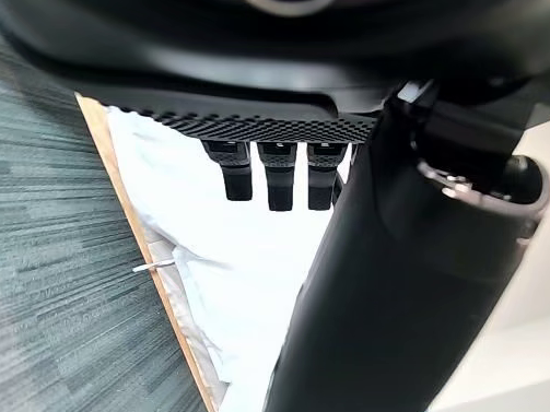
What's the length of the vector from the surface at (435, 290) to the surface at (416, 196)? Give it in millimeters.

Just about 21 mm.

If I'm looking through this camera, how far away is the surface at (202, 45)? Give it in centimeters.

It's roughly 5.2 cm from the lens.

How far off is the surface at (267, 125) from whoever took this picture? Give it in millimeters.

Around 82 mm.

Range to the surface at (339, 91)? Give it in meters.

0.062 m from the camera.

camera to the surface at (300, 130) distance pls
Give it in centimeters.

Its depth is about 8.8 cm.

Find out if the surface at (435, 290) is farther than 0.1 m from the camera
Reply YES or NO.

NO

